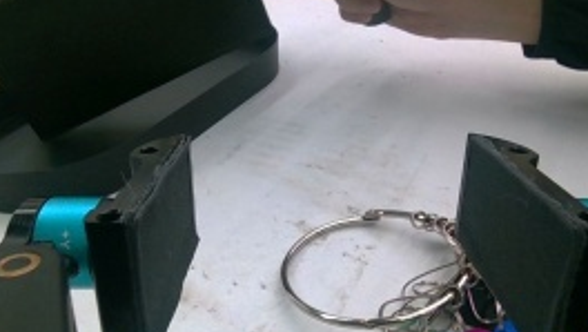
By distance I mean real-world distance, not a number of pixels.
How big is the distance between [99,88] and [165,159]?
0.888 feet

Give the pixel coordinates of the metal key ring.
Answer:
[359, 266]

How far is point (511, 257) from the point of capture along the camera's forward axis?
91 millimetres

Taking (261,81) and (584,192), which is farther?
(261,81)

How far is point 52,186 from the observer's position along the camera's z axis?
10.79 inches

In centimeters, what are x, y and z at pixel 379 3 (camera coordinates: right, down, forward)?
(6.5, -12.4, 36.9)

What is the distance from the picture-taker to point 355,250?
252 millimetres

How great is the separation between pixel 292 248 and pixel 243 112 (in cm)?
15.9

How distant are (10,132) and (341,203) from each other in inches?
10.41

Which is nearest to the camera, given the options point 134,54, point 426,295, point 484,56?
point 426,295

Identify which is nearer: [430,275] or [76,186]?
[430,275]

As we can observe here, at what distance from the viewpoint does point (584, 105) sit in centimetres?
37.4

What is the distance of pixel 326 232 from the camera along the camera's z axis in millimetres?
263

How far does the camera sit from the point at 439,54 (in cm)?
46.4

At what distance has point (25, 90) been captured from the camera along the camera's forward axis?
0.318m

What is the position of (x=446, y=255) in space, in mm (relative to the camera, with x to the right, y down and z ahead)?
(77, 45, 247)

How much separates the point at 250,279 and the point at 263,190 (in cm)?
7.2

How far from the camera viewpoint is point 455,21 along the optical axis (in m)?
0.363
